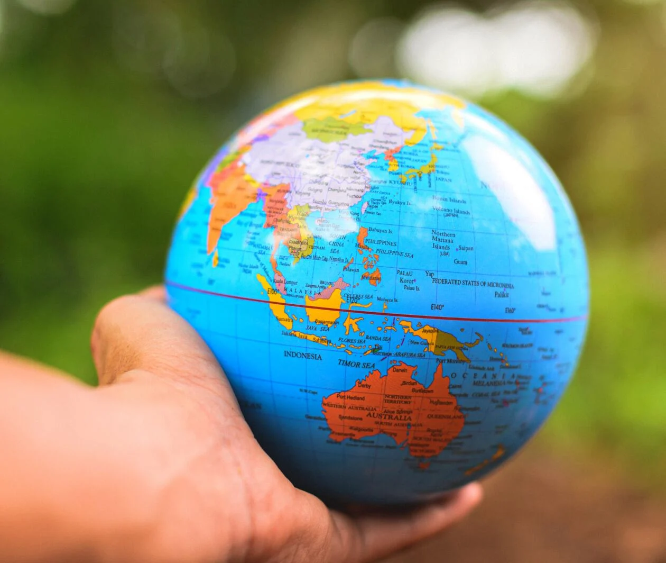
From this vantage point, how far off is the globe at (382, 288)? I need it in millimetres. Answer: 292 millimetres.
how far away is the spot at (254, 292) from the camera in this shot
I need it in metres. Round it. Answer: 0.30 metres.
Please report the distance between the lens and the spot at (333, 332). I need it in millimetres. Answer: 295 millimetres.
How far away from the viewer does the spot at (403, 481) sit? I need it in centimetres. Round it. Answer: 32 centimetres.
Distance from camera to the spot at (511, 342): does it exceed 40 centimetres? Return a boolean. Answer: False
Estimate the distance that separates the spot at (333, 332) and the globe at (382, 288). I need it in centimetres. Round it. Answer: 2 centimetres.
